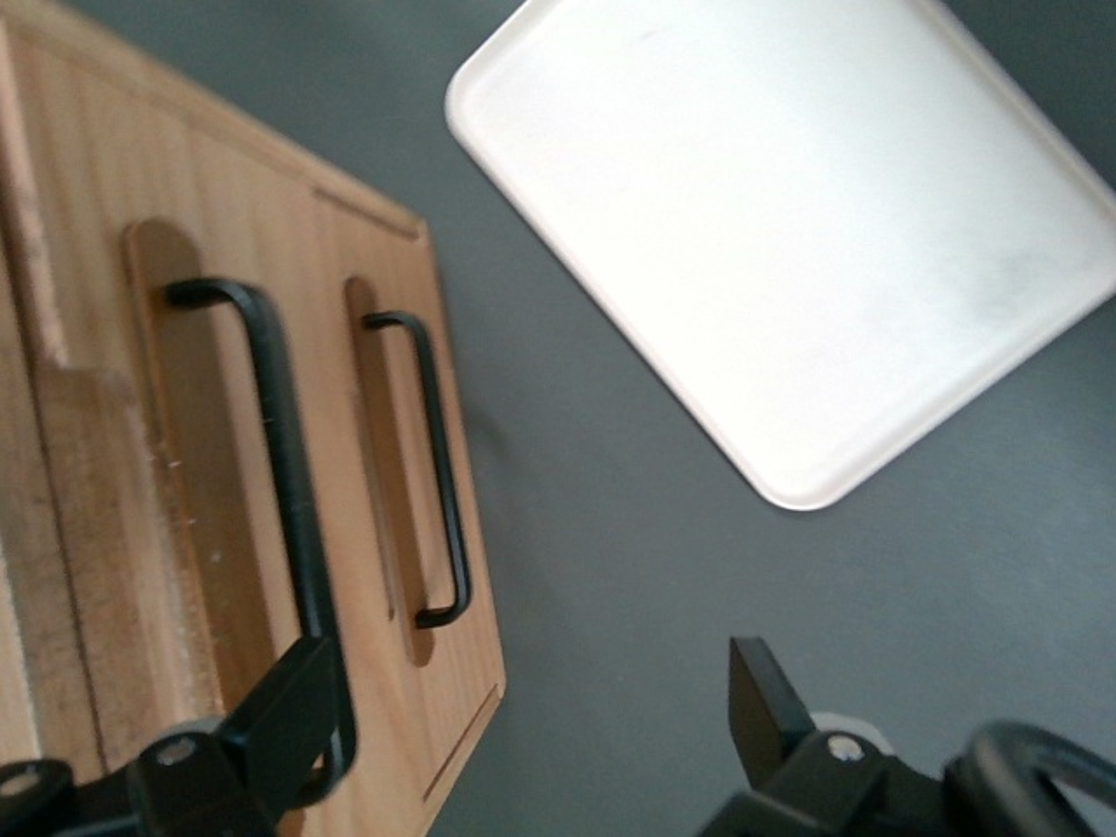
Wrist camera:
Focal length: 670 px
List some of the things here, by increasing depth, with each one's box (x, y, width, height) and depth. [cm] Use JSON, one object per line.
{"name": "wooden cabinet", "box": [0, 0, 504, 835], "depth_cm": 19.5}
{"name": "white tray", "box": [446, 0, 670, 509], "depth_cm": 43.4}

